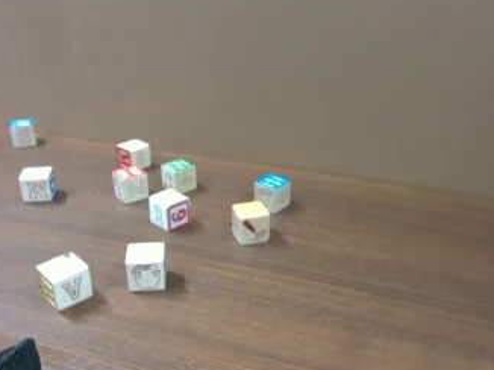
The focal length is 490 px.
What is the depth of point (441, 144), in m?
0.59
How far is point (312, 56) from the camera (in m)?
0.59
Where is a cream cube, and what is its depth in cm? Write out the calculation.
Pixel: (64, 270)
Endpoints: (41, 291), (88, 271)
Size in pixels = sqrt((88 - 41)^2 + (291 - 271)^2) = 51 px
Real size: about 4.0 cm
Distance from the camera = focal length * real size / size in pixels = 490 * 4.0 / 51 = 38.4 cm
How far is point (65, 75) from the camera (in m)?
0.69
